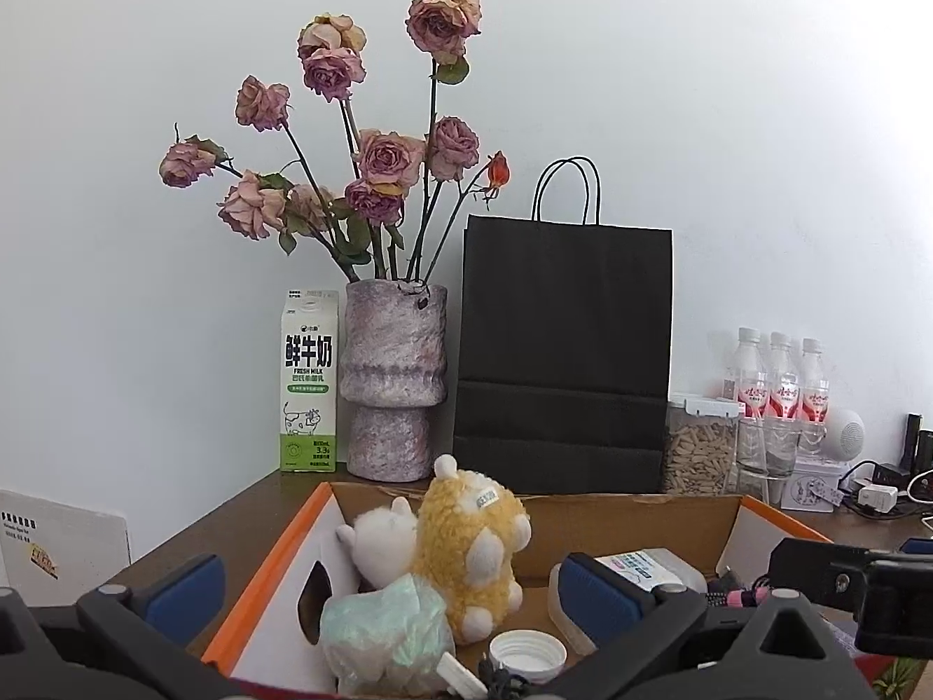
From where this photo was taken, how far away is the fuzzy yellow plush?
roughly 25.0 cm

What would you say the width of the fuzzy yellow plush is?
roughly 5.0 cm

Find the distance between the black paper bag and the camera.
roughly 58.7 cm

